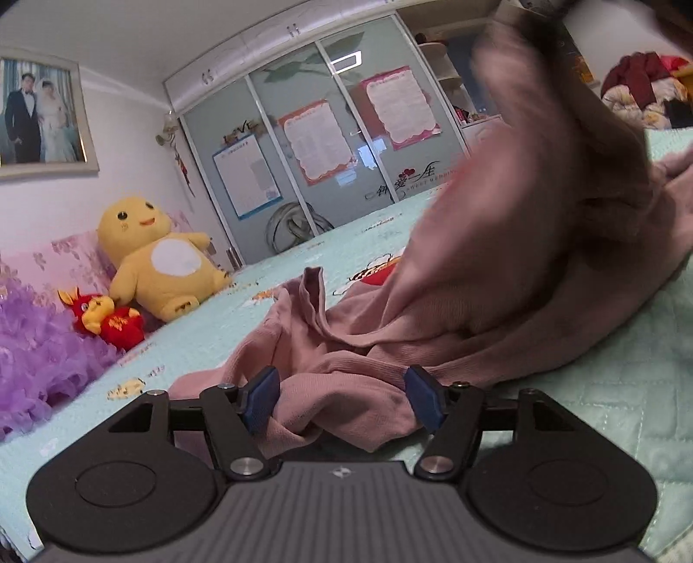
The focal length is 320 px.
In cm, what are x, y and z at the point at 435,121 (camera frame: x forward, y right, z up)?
(217.3, 72.5, 133.7)

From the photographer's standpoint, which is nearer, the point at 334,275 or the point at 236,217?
the point at 334,275

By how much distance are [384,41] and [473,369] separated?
9.141 ft

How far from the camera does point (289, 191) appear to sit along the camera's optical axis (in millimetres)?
2455

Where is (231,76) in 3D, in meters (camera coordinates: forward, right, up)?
(2.158, -0.934, 1.849)

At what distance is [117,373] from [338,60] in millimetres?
2589

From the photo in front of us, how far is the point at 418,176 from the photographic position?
232.6cm

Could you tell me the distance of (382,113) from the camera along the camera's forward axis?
220.2 cm

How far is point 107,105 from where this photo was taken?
143.4cm

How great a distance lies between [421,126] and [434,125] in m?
0.10

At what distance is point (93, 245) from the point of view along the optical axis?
1.03m

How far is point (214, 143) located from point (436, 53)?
6.936ft

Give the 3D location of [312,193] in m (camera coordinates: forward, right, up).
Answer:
(2.451, -0.225, 0.794)

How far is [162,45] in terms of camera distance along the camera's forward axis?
5.572 ft

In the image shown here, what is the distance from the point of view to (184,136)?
7.712 ft

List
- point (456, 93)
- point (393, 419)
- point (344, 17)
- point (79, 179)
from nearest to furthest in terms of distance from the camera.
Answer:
point (393, 419), point (79, 179), point (344, 17), point (456, 93)

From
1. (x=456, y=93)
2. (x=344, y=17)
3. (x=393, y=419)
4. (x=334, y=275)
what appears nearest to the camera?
(x=393, y=419)

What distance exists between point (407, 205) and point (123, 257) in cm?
112.1

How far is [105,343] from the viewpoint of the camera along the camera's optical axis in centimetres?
75.2

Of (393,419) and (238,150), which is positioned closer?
(393,419)

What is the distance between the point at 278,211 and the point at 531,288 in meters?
2.53

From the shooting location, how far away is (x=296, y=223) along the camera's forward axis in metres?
2.53
